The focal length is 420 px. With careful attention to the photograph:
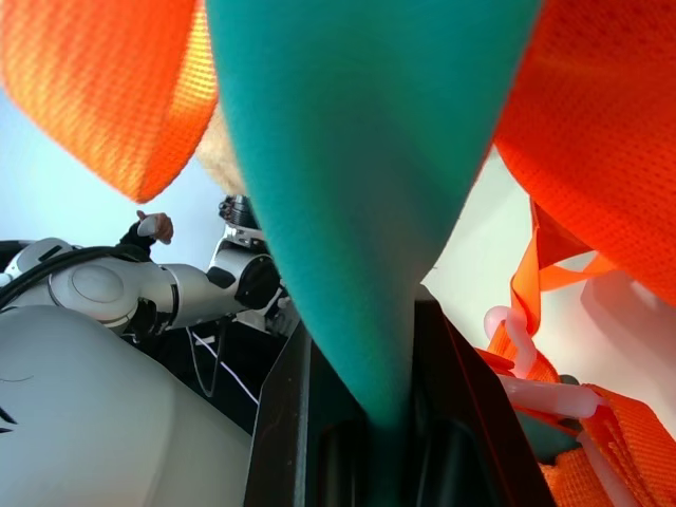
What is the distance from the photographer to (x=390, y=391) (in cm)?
6.1

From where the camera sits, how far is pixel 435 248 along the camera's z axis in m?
0.071

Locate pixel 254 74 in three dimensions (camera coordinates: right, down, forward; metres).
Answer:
(-0.009, -0.021, 0.048)

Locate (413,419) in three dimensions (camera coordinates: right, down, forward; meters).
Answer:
(0.012, 0.025, 0.062)

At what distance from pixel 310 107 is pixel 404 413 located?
4.6cm

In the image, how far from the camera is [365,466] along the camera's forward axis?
0.064m

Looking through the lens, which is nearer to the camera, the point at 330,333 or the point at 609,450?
the point at 330,333

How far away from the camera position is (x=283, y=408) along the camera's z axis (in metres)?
0.060

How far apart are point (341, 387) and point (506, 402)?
2.5 centimetres

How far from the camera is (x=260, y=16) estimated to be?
0.151ft

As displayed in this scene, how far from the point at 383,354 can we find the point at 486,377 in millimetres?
18

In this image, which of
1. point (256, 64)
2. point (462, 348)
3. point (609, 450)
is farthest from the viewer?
point (609, 450)

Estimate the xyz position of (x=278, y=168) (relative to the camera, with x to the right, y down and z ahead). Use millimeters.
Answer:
(-7, -11, 53)

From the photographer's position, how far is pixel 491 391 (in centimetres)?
6.3

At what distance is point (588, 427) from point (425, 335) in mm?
68

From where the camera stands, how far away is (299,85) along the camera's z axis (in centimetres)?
5.0

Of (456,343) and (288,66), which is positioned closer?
(288,66)

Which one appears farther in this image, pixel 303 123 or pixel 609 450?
pixel 609 450

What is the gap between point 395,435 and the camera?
63mm

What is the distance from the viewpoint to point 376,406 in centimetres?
6.1

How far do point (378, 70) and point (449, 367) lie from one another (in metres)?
0.045

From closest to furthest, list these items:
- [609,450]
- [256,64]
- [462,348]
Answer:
[256,64] → [462,348] → [609,450]
